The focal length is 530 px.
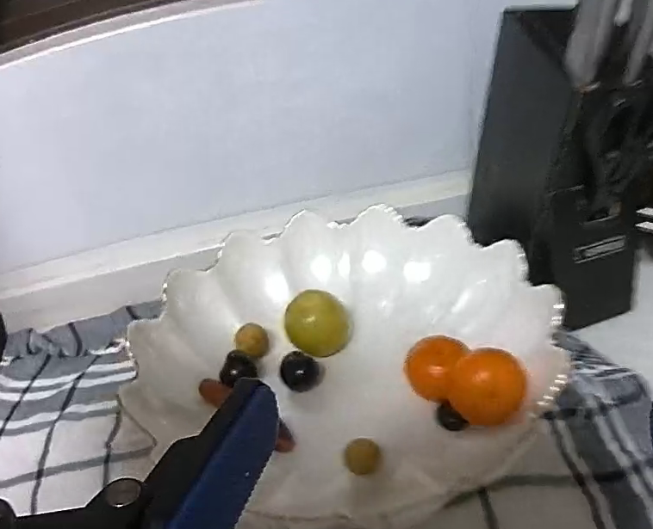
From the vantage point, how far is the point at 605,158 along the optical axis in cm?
28.5

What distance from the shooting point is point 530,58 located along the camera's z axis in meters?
0.298

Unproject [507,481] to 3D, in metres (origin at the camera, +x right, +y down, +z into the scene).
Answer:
(0.100, 0.130, 0.282)

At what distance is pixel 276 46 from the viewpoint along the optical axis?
41.2cm

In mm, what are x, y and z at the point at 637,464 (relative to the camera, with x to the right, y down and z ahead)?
(178, 126, 264)

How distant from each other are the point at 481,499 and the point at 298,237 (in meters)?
0.250

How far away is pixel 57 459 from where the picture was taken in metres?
0.346

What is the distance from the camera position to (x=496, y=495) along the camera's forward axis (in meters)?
0.275

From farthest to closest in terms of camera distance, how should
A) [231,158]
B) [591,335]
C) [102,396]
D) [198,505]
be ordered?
[231,158] > [102,396] > [591,335] > [198,505]

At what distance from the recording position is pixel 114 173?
17.45 inches

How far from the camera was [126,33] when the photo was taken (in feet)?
1.260

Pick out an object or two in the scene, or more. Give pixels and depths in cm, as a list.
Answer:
- white scalloped bowl [371, 261]: 42.9 cm
- green round fruit [317, 322]: 37.4 cm
- black knife block [561, 157]: 29.7 cm

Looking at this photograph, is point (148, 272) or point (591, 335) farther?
point (148, 272)

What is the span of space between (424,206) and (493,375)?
0.242 metres

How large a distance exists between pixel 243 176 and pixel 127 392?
0.759ft

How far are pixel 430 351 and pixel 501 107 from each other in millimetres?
182

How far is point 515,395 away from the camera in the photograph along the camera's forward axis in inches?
11.05

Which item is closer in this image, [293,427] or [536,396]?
[536,396]
